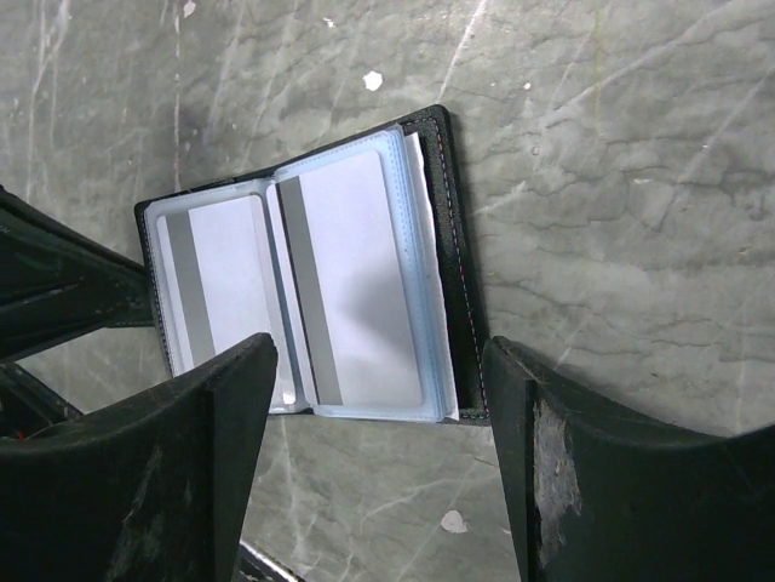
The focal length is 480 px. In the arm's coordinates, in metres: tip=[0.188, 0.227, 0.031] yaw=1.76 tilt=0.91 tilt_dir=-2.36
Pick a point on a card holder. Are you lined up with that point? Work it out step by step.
Card holder: pixel (437, 287)
Going straight down, the gripper lands at: (402, 335)
Gap right in the picture ~ 0.010 m
Gap up in the picture ~ 0.016 m
Picture right, in the arm's axes = (cos(yaw), sin(yaw)) = (cos(1.76), sin(1.76)) = (-0.188, 0.982)
Picture up, in the arm's axes = (-sin(yaw), cos(yaw)) = (-0.982, -0.188)
Move = gap right * picture right + gap up * picture up = 0.010 * (-0.188, 0.982) + 0.016 * (-0.982, -0.188) = (-0.018, 0.007) m
Goal = tip + move = (0.188, 0.227) + (-0.018, 0.007) = (0.170, 0.234) m
Distance to move = sqrt((-0.018)**2 + 0.007**2) = 0.019 m
Lined up (within 0.02 m)? 0.019 < 0.02, so yes
